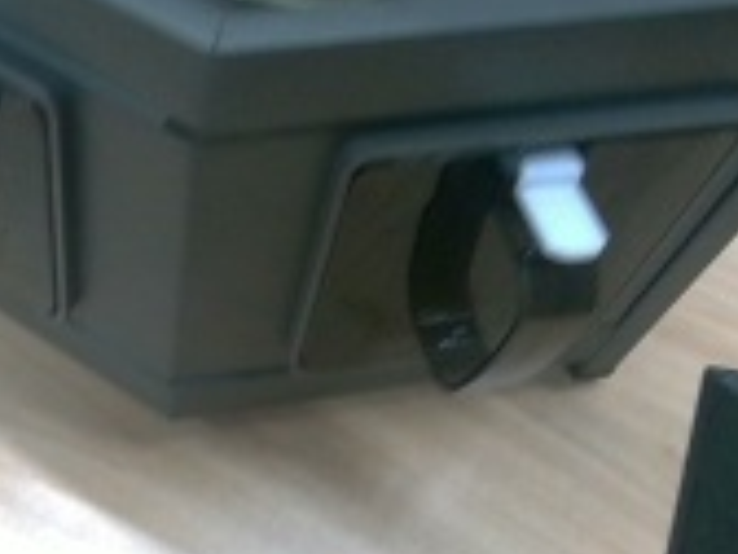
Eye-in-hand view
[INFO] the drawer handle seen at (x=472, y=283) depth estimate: 22.3 cm
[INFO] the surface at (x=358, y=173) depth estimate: 17.6 cm
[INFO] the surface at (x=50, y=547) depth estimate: 23.9 cm
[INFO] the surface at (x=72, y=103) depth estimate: 17.2 cm
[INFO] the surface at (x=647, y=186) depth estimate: 21.0 cm
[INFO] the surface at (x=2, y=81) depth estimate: 17.0 cm
